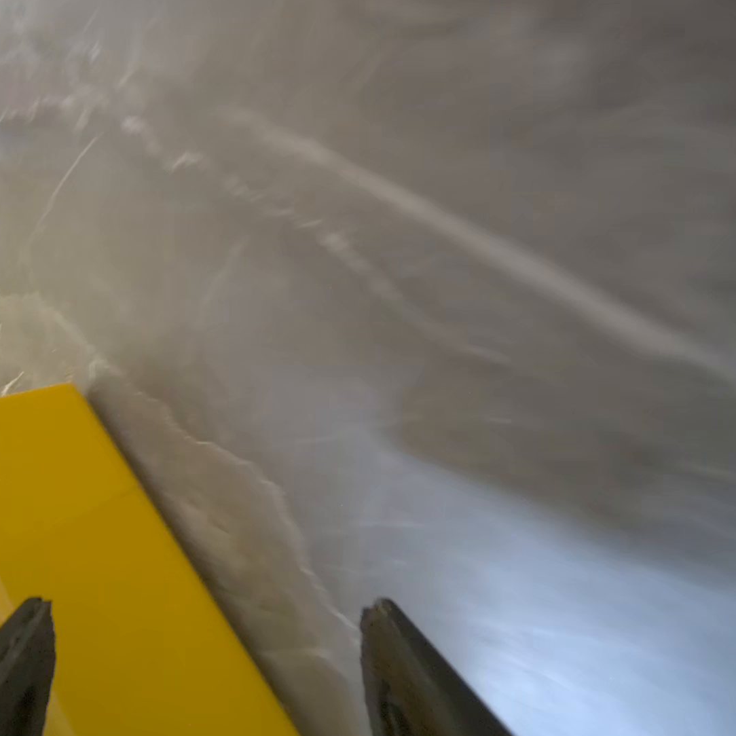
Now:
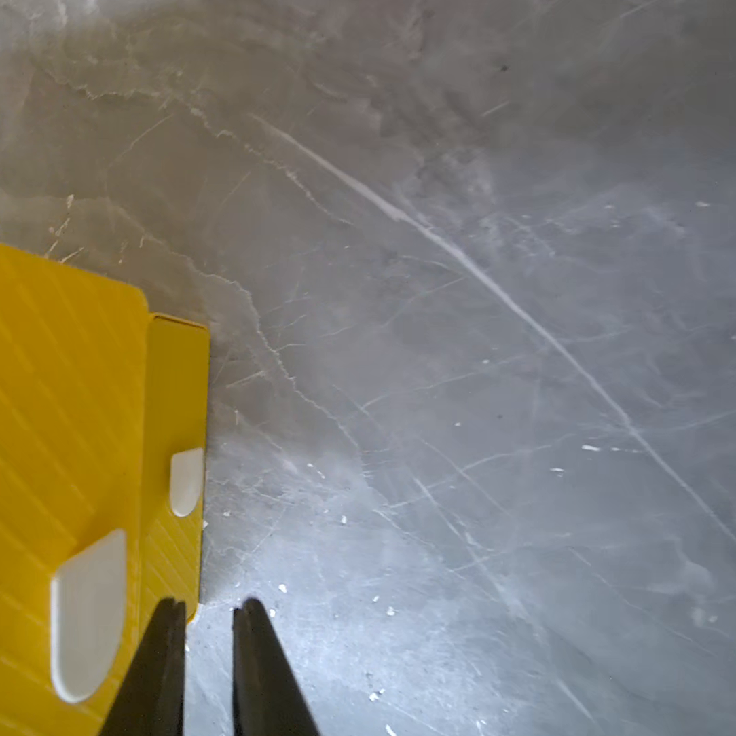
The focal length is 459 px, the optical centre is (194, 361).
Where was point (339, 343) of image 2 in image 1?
[497, 654]
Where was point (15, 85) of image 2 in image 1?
out of view
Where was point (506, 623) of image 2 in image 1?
out of view
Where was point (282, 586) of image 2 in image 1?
out of view
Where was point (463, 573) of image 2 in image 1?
out of view
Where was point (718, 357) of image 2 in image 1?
out of view
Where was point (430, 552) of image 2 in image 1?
out of view
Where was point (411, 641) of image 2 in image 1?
out of view
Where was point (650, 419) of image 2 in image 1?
out of view
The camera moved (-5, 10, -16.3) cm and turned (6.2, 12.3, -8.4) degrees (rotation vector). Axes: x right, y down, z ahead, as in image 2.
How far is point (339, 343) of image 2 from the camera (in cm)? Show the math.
Same point in image 1: (497, 654)
Lens distortion: small, but non-square pixels can throw off triangulation
Depth by eye ≈ 28.2 cm
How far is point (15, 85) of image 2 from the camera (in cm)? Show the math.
Same point in image 1: out of view, so can't triangulate
Depth by eye ≈ 41.8 cm
